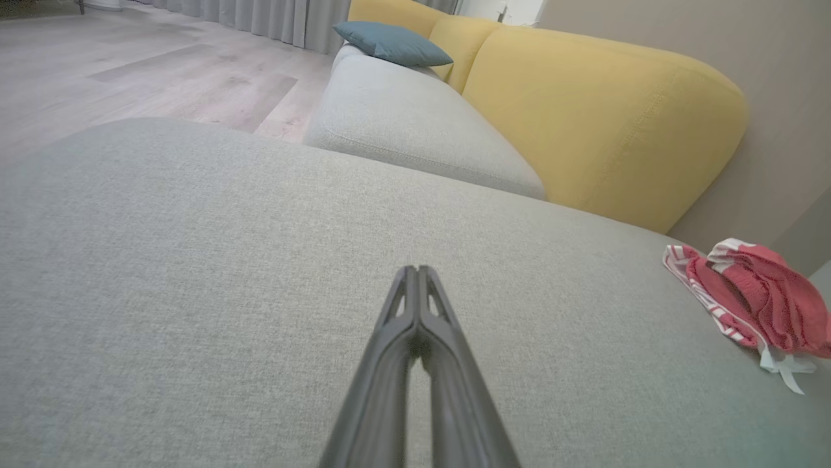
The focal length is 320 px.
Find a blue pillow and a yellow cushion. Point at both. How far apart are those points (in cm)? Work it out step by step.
Blue pillow: pixel (391, 43), depth ≈ 151.1 cm
Yellow cushion: pixel (619, 114), depth ≈ 64.4 cm
Gap in the image plane ≈ 89.3 cm
Depth gap = 151.1 - 64.4 = 86.7 cm
Distance = sqrt(gap in the image plane^2 + depth gap^2) = sqrt(89.3^2 + 86.7^2) = 124.5 cm
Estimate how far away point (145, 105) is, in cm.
118.4
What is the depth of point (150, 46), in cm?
180.5
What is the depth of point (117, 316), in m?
0.173
